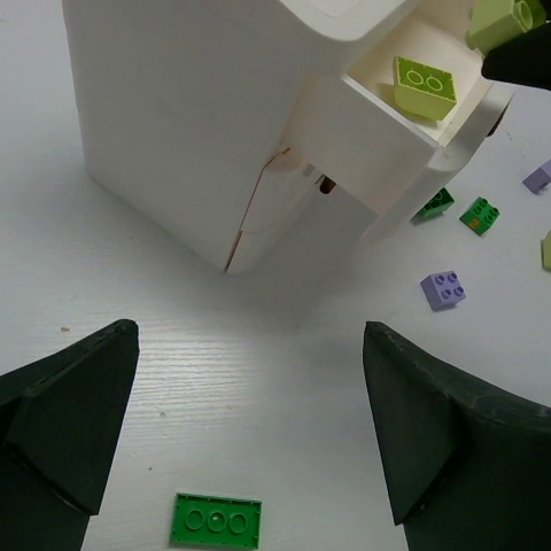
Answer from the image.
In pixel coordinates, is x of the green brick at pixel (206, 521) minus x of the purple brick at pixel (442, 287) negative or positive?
Negative.
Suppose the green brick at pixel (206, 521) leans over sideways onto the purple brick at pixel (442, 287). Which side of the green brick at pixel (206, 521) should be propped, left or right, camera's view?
Right.
